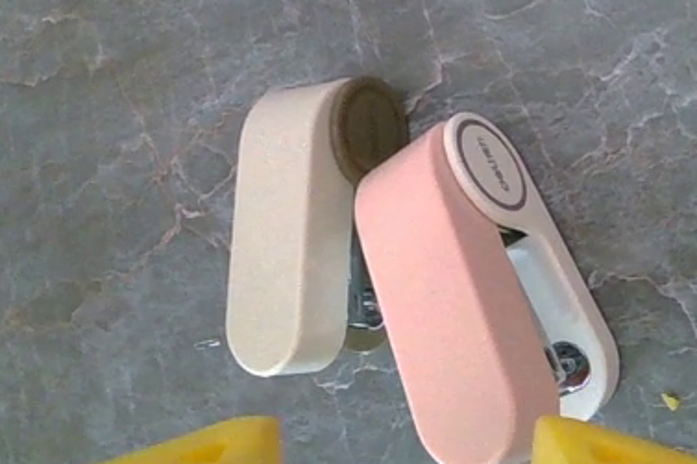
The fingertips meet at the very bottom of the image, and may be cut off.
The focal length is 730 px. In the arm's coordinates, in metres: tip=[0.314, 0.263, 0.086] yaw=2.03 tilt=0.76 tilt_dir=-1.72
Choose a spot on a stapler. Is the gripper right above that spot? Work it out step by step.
Stapler: at (501, 342)
Going straight down, the gripper lands at: (531, 383)
Offset right in the picture ≈ -0.005 m
Offset up in the picture ≈ 0.007 m
Picture right, in the arm's axes = (cos(yaw), sin(yaw)) = (cos(2.03), sin(2.03)) = (-0.443, 0.896)
Picture up, in the arm's axes = (-sin(yaw), cos(yaw)) = (-0.896, -0.443)
Move = offset right × picture right + offset up × picture up = -0.005 × (-0.443, 0.896) + 0.007 × (-0.896, -0.443) = (-0.004, -0.008) m
Goal = tip + move = (0.314, 0.263) + (-0.004, -0.008) = (0.310, 0.255) m
Length of the move = √((-0.004)² + (-0.008)²) = 0.009 m
Lined up (within 0.02 m)? 0.009 < 0.02, so yes
